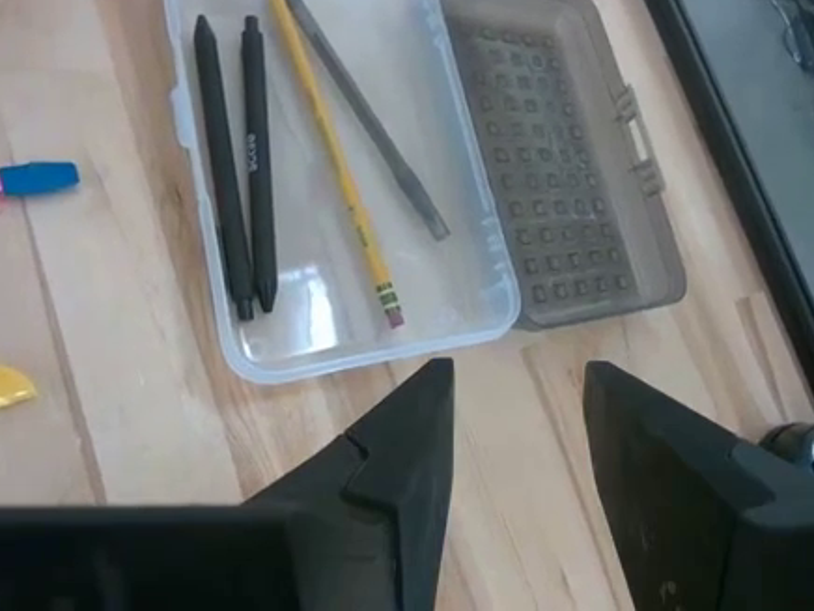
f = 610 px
Operator: Turn the photo upside down with a half-turn. Is the yellow pencil at <286, 23> then to the right or left of the pink marker at <38, 178>?
Robot: left
Operator: If the gripper were directly over the pink marker at <38, 178> but should be over the yellow pencil at <286, 23>, which way should it shift to correct the error, left or right?
Robot: right
Operator: When handing tools across in bottom-to-top image order, which of the yellow pencil at <286, 23> or the pink marker at <38, 178> passes over first?
Robot: the pink marker
